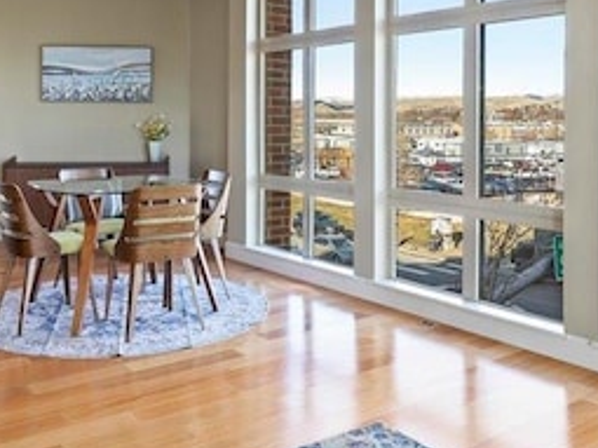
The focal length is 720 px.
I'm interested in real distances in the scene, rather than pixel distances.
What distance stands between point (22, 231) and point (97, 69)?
3.34m

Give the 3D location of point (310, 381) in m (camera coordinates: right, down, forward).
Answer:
(0.05, 0.72, 3.51)

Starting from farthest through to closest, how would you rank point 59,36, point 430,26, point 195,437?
point 59,36
point 430,26
point 195,437

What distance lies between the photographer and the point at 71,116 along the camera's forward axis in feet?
22.9

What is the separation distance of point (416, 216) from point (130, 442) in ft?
8.46

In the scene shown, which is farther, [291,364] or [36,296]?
[36,296]

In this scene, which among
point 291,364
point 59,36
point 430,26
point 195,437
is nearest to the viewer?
point 195,437

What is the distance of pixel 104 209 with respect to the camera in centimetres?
515

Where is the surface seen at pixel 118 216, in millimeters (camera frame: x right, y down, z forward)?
(-1310, -64, 5163)

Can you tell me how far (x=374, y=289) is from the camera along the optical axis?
4.95 m

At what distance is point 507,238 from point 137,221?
6.96 ft

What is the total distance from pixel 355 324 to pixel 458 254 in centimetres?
78

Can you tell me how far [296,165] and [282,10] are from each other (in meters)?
1.30

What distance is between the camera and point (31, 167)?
6441mm

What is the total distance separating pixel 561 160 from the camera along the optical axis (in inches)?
156

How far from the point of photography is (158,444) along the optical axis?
9.34ft

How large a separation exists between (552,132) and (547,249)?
64cm

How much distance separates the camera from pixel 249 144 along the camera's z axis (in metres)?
6.12

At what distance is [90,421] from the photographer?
3.03 meters

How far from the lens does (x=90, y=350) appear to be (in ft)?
12.6

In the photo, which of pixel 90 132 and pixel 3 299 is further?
pixel 90 132

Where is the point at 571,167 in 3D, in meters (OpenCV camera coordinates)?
(1.38, -0.30, 3.72)

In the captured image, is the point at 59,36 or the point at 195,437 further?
the point at 59,36
